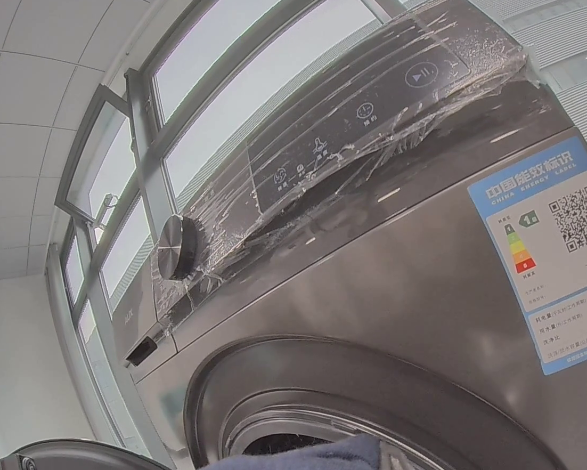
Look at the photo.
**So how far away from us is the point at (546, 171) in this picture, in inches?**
4 inches

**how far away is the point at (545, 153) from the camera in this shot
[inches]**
4 inches

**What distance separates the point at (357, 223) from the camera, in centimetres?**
16 centimetres

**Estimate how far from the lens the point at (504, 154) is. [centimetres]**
12 centimetres

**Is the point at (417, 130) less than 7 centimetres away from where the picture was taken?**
No

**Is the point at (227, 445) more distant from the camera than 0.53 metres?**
No

